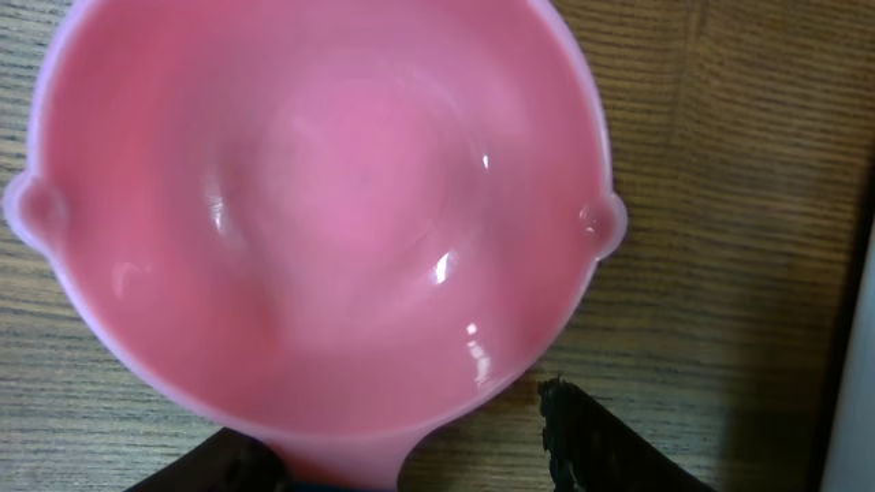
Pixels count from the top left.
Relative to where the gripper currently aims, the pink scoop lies 25 mm left and 39 mm up.
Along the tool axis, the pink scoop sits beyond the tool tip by 17 mm.
